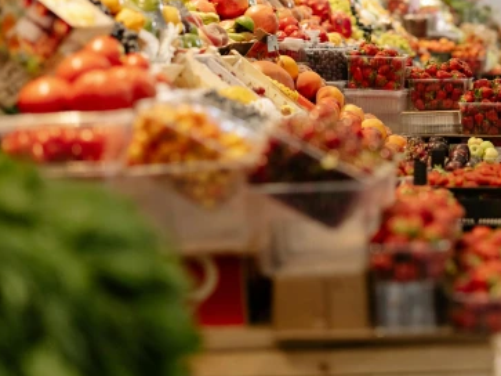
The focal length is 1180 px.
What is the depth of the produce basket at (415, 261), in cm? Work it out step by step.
Edges: (369, 262), (448, 260)
Real span: about 13.1 cm
Apparent span = sqrt((448 - 369)^2 + (262 - 260)^2) = 79 px
Depth = focal length * real span / apparent span = 1180 * 13.1 / 79 = 195.7 cm
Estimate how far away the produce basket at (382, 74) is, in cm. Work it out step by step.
Edges: (347, 71), (406, 74)
Real span: about 21.6 cm
Apparent span = sqrt((406 - 347)^2 + (74 - 71)^2) = 59 px
Depth = focal length * real span / apparent span = 1180 * 21.6 / 59 = 432.0 cm
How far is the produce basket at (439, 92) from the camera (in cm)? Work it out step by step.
Edges: (409, 84), (471, 83)
Real span: about 22.6 cm
Apparent span = sqrt((471 - 409)^2 + (84 - 83)^2) = 62 px
Depth = focal length * real span / apparent span = 1180 * 22.6 / 62 = 430.1 cm
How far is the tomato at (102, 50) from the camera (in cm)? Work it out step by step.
Edges: (85, 44), (121, 64)
Real span: about 7.8 cm
Apparent span = sqrt((121 - 85)^2 + (64 - 44)^2) = 41 px
Depth = focal length * real span / apparent span = 1180 * 7.8 / 41 = 224.5 cm
